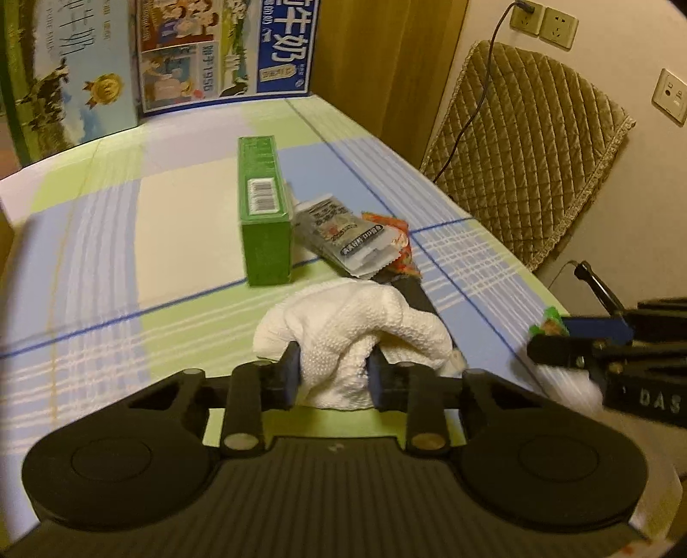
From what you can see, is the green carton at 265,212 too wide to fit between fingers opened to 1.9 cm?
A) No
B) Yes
B) Yes
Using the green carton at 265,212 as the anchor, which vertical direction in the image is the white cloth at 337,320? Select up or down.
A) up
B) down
B) down
